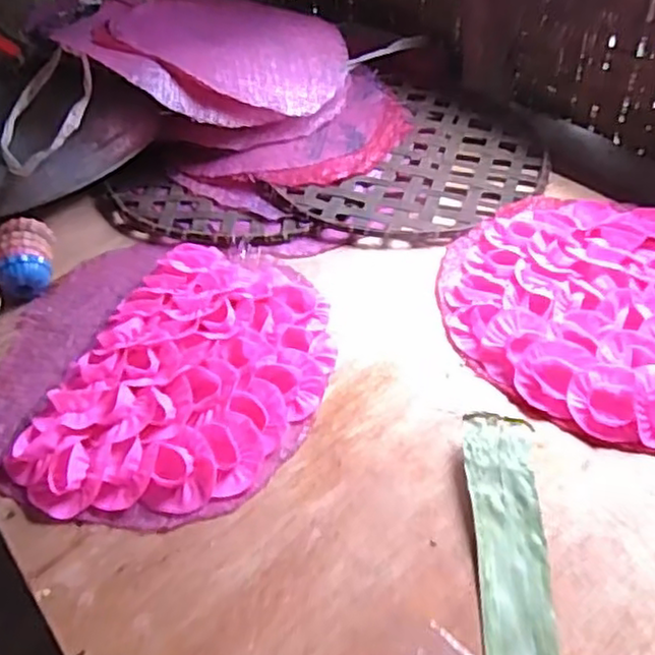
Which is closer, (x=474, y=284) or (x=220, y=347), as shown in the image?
(x=220, y=347)

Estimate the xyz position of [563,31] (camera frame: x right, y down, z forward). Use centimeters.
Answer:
(33.7, -42.3, 98.4)

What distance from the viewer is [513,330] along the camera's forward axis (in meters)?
0.679

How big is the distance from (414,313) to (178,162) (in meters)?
0.388

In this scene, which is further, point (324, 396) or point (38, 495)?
point (324, 396)

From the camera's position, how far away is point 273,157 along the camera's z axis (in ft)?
2.883

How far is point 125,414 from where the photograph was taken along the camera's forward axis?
61.7 centimetres

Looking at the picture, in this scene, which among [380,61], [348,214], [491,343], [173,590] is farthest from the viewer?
[380,61]

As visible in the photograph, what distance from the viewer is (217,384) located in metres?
0.637

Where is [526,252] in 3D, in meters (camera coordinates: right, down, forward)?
(0.212, -0.080, 0.752)

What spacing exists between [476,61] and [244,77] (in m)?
0.349

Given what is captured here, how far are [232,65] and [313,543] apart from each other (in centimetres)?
59.1

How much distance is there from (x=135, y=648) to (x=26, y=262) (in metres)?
0.407

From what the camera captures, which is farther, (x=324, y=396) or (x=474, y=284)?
(x=474, y=284)

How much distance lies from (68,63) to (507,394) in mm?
644

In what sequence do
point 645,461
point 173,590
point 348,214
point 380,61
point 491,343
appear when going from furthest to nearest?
point 380,61 > point 348,214 > point 491,343 > point 645,461 > point 173,590

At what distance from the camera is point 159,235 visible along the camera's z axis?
81.5cm

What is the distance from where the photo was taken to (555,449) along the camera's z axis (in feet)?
2.028

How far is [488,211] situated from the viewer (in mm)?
821

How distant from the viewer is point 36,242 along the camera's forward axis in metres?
0.745

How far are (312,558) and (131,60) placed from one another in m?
0.602

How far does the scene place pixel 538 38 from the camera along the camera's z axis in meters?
1.014

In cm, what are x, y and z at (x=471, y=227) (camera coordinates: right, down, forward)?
(16.4, -11.5, 79.9)
